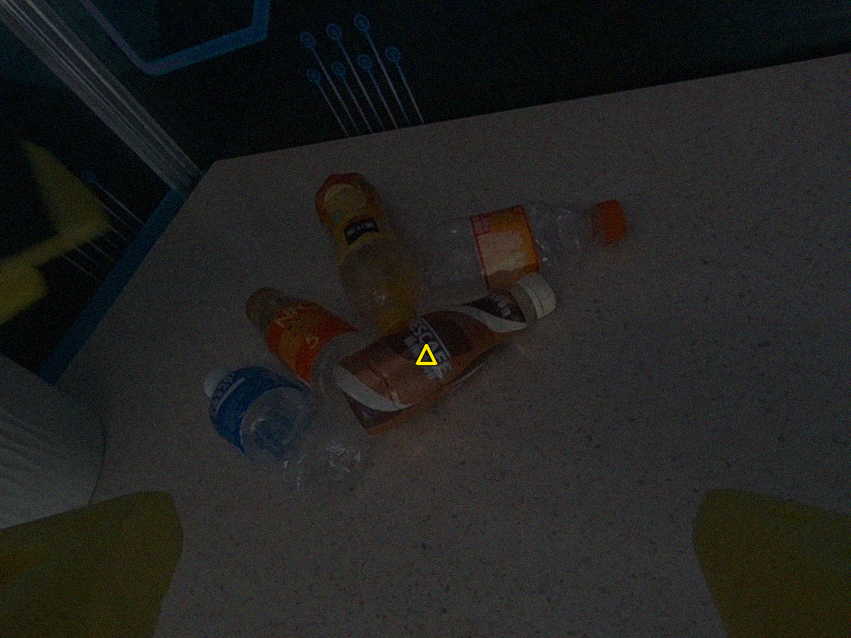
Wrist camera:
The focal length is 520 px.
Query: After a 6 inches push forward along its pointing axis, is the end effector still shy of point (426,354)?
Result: Yes.
